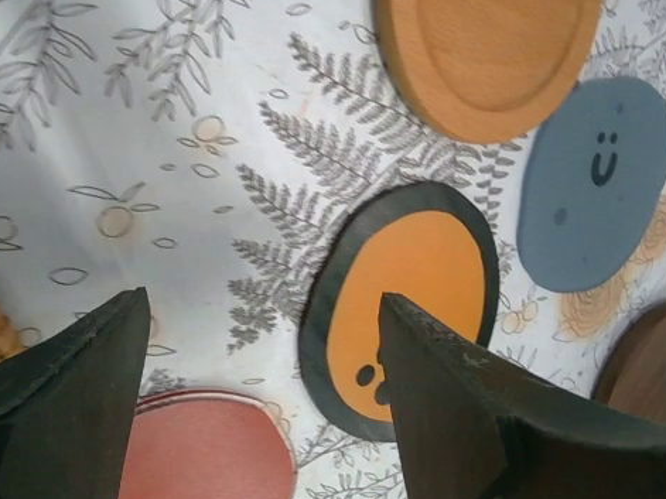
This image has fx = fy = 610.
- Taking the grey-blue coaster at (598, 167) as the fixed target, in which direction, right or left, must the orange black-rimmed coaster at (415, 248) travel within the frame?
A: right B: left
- A: right
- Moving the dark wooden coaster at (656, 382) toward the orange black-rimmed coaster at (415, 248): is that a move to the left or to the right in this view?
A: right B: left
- B: left
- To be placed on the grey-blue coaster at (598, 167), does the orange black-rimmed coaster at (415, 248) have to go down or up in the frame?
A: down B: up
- B: up
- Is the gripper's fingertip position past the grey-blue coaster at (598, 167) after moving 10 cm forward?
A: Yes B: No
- A: Yes
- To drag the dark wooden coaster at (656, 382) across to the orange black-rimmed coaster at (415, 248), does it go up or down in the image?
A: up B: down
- A: up
